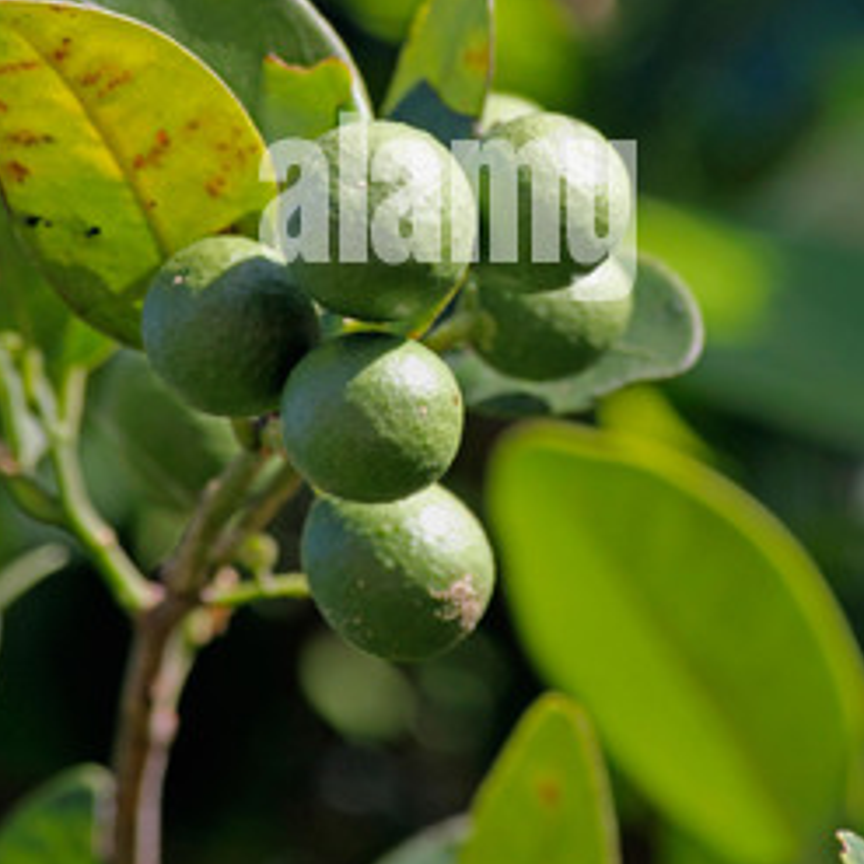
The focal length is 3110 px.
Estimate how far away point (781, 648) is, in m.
0.436
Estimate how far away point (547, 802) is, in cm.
36.6
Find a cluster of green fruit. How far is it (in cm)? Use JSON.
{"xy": [383, 358], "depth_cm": 28.9}
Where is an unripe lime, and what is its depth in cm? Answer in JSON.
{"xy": [383, 225], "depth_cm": 28.5}
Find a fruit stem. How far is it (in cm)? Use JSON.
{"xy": [166, 690], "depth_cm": 33.7}
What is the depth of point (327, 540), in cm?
30.2
